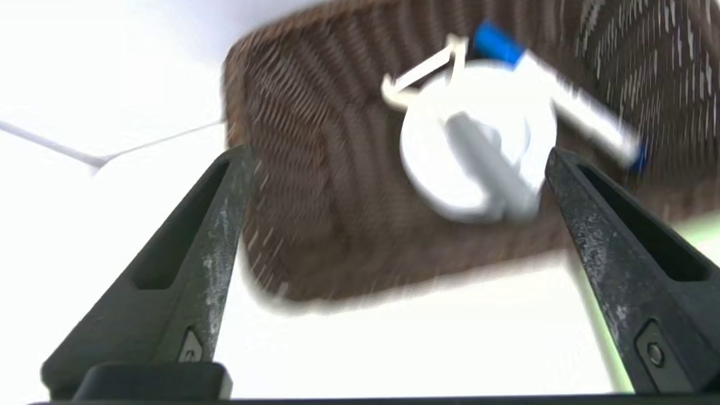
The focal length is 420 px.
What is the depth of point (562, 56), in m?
0.34
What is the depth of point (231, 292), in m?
0.37
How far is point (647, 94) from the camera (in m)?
0.28
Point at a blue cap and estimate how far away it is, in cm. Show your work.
Pixel: (493, 43)
Edges: (475, 31), (518, 60)
Size in the image = sqrt((518 - 475)^2 + (60 - 31)^2) = 52 px
Real size ≈ 3.9 cm
Depth = focal length * real size / size in the image = 420 * 3.9 / 52 = 31.5 cm
